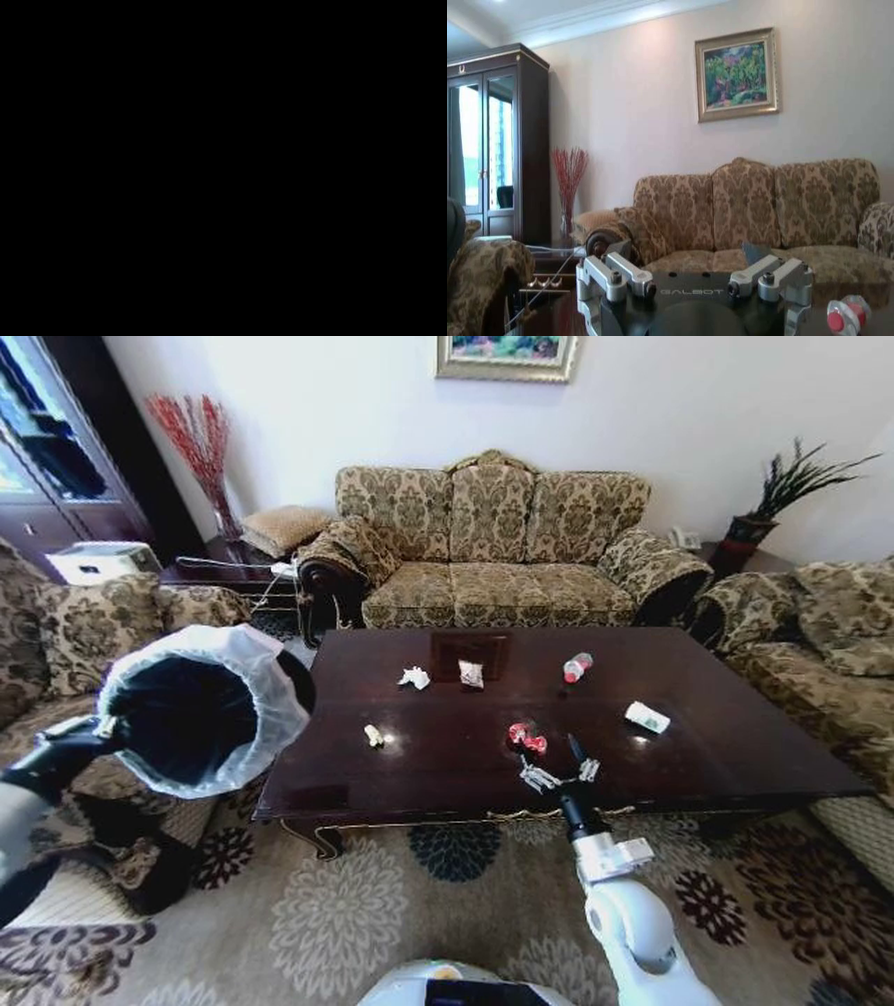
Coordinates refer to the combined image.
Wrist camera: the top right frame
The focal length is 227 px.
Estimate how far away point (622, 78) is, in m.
2.535
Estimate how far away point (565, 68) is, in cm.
270.4
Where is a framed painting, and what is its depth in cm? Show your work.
Position in the image: (736, 74)
Opposite edges: (696, 78), (776, 71)
Apparent size = sqrt((776 - 696)**2 + (78 - 71)**2) = 80 px
True size ~ 77.5 cm
Depth = focal length * true size / apparent size = 227 * 77.5 / 80 = 219.9 cm
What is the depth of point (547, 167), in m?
2.616
